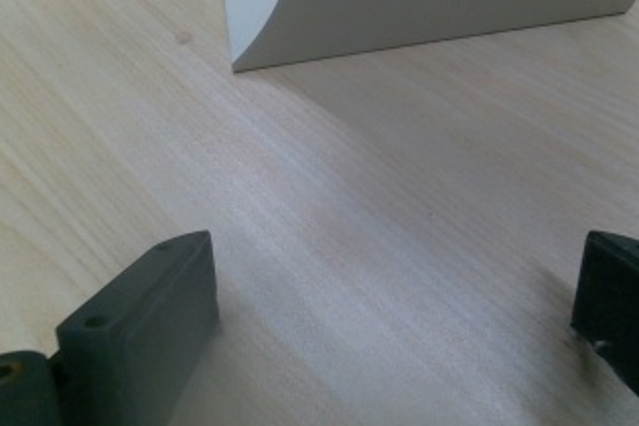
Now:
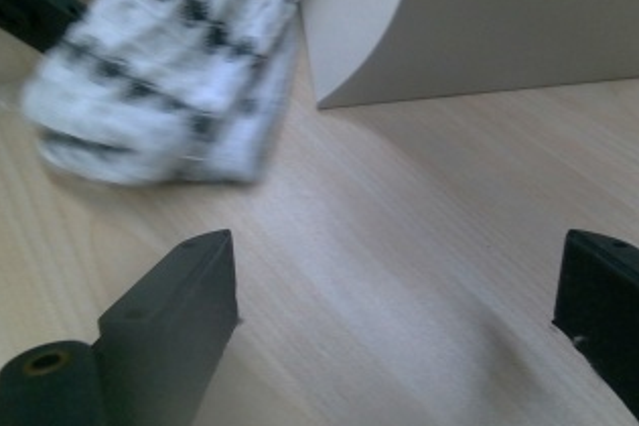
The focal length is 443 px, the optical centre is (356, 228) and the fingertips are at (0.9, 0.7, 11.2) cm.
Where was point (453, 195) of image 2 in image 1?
[389, 159]
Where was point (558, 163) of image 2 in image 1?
[511, 116]
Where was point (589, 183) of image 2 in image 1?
[546, 136]
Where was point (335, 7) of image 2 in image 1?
out of view
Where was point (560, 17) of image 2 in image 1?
out of view
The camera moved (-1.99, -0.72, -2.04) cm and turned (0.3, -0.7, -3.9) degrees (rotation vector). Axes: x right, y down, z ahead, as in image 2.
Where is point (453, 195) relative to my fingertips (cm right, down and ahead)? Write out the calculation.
In image 1: (389, 159)
Lens distortion: small
Without the rotation = (389, 159) rotated by (-0.3, 0.7, 3.9) degrees = (399, 164)
Disparity in x = 399 - 453 = -54 px
Pixels from centre = 399 - 356 = 43 px
Depth = (focal length × move right - pixels from centre × move ahead) / disparity = (443 × (-1.99) - 43 × (-2.04)) / (-54) = (-881.57 - (-87.72)) / (-54) = -793.85 / (-54) = 14.7 cm
Right of the camera = (x - centre x) × depth / focal length = (453 - 356) × 14.7 / 443 = 3.2 cm
Down from the camera = (y - centre y) × depth / focal length = (195 - 228) × 14.7 / 443 = -1.1 cm
From the fingertips = (right, down, depth) - fingertips = (3.2, -1.1, 14.7) - (0.9, 0.7, 11.2) = (2.3, -1.8, 3.5) cm
Between the fingers? no
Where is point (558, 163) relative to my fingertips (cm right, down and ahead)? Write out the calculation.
In image 1: (511, 116)
Lens distortion: small
Without the rotation = (511, 116) rotated by (-0.3, 0.7, 3.9) degrees = (524, 129)
Disparity in x = 524 - 558 = -34 px
Pixels from centre = 524 - 356 = 168 px
Depth = (focal length × move right - pixels from centre × move ahead) / disparity = (443 × (-1.99) - 168 × (-2.04)) / (-34) = (-881.57 - (-342.72)) / (-34) = -538.85 / (-34) = 15.8 cm
Right of the camera = (x - centre x) × depth / focal length = (558 - 356) × 15.8 / 443 = 7.2 cm
Down from the camera = (y - centre y) × depth / focal length = (163 - 228) × 15.8 / 443 = -2.3 cm
From the fingertips = (right, down, depth) - fingertips = (7.2, -2.3, 15.8) - (0.9, 0.7, 11.2) = (6.3, -3.0, 4.6) cm
Between the fingers? no
